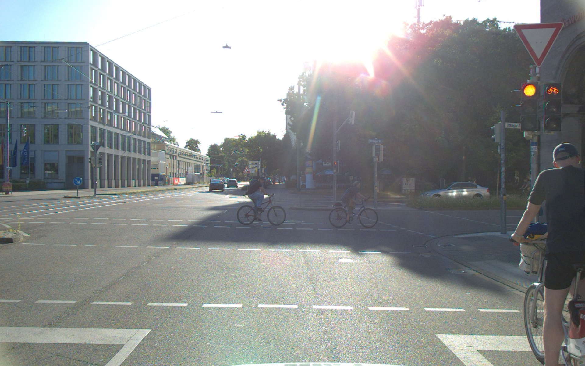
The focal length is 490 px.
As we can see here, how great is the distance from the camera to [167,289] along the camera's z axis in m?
7.15

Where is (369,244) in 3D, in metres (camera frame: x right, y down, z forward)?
(1.85, 1.58, 12.72)

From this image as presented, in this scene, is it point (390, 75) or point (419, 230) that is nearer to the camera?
point (419, 230)

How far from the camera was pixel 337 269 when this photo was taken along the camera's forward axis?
8946 millimetres

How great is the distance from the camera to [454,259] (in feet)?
34.3

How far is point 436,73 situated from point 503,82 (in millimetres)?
10923

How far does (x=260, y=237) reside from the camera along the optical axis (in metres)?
13.9

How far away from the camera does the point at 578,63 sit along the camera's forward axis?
524 inches

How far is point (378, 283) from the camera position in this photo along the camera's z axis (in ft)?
25.2

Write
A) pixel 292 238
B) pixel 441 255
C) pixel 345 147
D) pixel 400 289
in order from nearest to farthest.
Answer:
1. pixel 400 289
2. pixel 441 255
3. pixel 292 238
4. pixel 345 147

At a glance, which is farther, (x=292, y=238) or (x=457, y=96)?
(x=457, y=96)

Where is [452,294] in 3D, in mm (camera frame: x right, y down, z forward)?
(2222, 1567, 7048)

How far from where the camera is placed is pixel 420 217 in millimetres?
20423

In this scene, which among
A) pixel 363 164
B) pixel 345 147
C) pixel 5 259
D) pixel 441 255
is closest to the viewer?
pixel 5 259

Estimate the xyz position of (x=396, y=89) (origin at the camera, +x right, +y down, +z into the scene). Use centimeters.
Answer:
(887, -764, 4380)

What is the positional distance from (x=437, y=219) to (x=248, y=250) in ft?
35.3

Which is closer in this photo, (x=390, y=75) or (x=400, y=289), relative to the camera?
(x=400, y=289)

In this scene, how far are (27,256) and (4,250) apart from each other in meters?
0.97

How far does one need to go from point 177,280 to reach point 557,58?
12.0 meters

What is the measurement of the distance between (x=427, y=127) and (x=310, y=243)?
32.6m

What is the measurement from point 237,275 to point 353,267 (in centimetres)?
222

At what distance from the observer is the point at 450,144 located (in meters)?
50.6

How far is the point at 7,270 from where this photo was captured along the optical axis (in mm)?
8102
